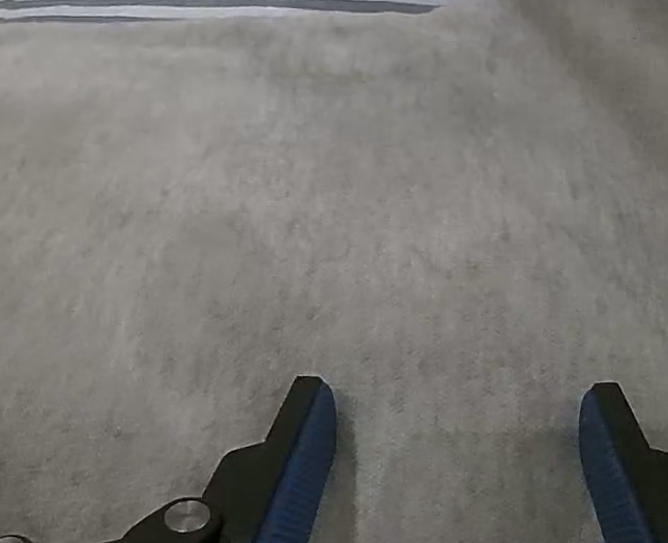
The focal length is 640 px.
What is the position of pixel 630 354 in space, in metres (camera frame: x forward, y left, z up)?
(0.129, -0.065, -0.020)

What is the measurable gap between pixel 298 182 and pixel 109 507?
8.9cm

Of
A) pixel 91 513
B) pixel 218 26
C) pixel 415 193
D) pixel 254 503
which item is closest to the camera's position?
pixel 254 503

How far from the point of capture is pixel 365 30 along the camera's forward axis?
194mm

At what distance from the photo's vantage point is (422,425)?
12.1 cm

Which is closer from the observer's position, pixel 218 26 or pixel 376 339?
pixel 376 339

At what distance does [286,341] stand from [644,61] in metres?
0.139

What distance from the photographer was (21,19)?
0.716ft

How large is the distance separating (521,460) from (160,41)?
160mm

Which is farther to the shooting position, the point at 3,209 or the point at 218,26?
the point at 218,26

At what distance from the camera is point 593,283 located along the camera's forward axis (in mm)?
140

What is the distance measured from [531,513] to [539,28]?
0.506ft

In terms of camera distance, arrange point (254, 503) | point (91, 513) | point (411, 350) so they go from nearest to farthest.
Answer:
1. point (254, 503)
2. point (91, 513)
3. point (411, 350)

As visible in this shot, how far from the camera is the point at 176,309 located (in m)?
0.135

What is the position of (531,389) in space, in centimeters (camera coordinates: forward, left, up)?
(12.5, -4.0, -2.5)

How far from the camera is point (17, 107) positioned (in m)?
0.165

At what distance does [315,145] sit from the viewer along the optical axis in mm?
165

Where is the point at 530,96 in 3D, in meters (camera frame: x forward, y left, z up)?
(0.176, -0.058, 0.052)

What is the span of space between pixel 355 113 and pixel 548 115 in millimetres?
56

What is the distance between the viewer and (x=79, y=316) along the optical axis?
13.3 cm

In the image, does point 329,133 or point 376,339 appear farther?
point 329,133

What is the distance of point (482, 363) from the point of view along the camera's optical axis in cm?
12.9

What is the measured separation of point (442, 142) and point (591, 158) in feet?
0.139
